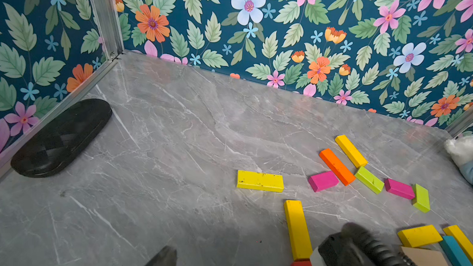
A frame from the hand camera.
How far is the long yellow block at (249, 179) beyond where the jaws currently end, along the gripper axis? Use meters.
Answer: Looks like 0.242 m.
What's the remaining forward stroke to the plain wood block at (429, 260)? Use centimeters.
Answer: About 17.3 cm along the axis.
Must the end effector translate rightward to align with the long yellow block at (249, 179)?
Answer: nope
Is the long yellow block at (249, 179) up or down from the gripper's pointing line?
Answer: Move the gripper down.
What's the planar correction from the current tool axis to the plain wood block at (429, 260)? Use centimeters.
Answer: Move 30.0 cm to the right and 26.0 cm down.
